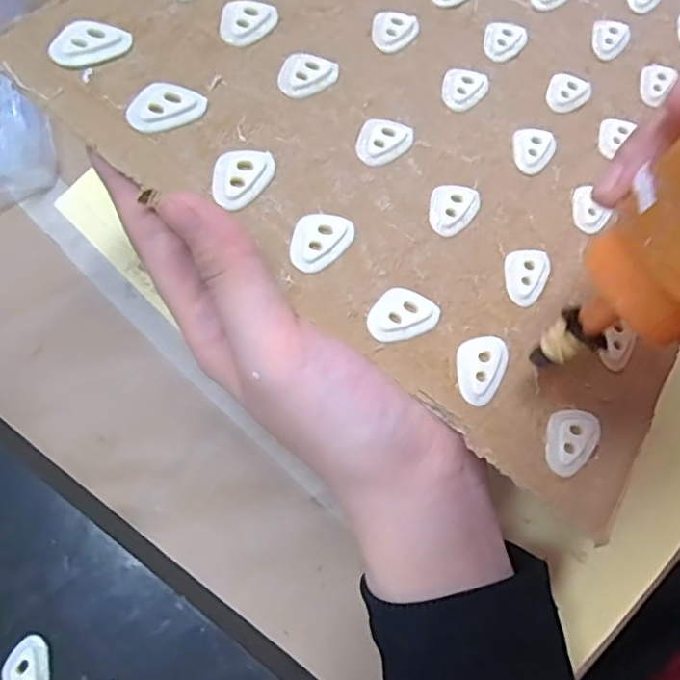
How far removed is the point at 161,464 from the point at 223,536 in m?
0.042

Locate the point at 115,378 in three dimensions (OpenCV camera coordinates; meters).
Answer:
(-0.105, 0.018, 0.292)

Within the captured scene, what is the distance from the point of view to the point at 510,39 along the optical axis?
0.875 ft

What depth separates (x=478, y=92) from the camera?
0.822 ft

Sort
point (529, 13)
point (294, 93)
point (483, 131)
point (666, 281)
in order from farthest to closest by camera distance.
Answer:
point (529, 13) > point (483, 131) > point (294, 93) > point (666, 281)

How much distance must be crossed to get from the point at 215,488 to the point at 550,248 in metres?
0.171

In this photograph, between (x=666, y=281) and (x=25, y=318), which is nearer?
(x=666, y=281)

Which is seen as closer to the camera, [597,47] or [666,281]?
[666,281]

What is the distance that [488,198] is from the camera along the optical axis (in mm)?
234

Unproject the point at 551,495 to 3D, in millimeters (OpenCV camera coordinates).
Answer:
(66, 49, 197)

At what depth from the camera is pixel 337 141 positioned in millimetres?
221

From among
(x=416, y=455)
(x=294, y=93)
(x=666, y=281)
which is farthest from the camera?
(x=294, y=93)

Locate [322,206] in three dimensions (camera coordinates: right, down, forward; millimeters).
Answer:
(-6, -44, 209)

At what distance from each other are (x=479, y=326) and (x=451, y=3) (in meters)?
0.150

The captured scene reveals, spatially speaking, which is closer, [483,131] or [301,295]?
[301,295]

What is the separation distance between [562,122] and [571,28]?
54mm

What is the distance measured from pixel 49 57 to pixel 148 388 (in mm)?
146

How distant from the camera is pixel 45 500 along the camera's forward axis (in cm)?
25.2

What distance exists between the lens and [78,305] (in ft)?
0.993

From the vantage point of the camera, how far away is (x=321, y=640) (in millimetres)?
260

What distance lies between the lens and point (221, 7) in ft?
0.736

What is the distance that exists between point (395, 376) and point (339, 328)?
23 millimetres

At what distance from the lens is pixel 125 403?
288mm
